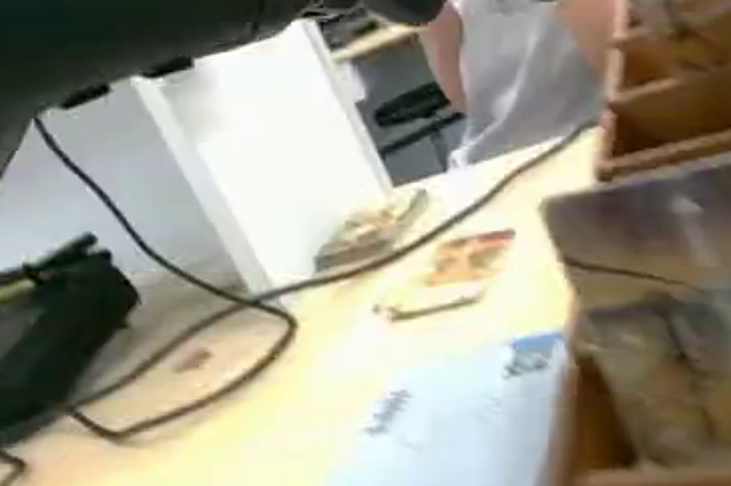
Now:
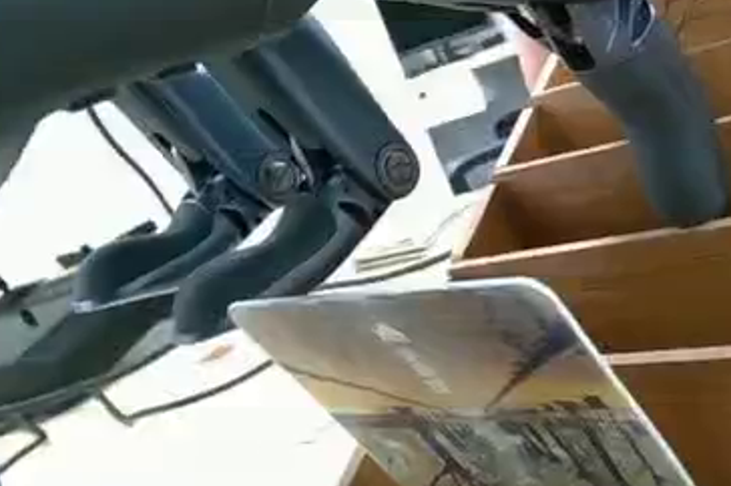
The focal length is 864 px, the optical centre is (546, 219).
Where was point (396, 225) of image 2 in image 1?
[353, 219]
